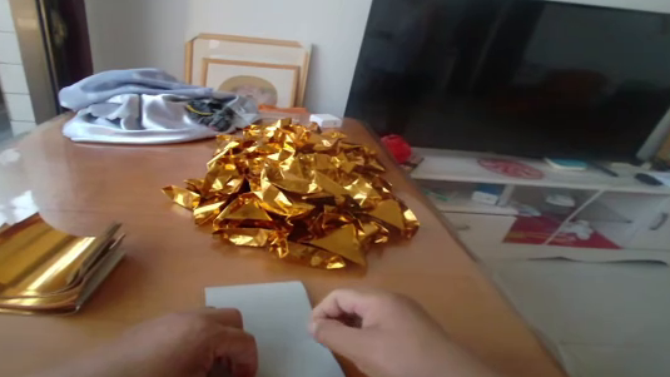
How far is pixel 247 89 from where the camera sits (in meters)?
1.542

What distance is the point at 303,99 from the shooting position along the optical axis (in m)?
1.609

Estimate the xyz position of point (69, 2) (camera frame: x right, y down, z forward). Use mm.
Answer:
(-811, -756, 1082)

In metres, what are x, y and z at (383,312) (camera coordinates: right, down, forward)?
(0.033, 0.119, 0.308)

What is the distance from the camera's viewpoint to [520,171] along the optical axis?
1.679 m

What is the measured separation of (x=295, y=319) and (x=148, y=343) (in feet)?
0.482

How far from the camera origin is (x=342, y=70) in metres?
1.462

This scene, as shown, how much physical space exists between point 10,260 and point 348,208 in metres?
0.409

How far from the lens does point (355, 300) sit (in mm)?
329

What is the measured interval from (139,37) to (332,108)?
83.8cm

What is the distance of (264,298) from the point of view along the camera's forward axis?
40.9cm

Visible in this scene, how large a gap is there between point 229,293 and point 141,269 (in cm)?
12.9

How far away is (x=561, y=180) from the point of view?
169.6cm

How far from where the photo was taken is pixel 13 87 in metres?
1.280

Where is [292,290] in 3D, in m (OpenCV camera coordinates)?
(-0.046, 0.142, 0.432)

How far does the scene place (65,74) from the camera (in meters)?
1.215

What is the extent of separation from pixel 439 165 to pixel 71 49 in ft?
4.705
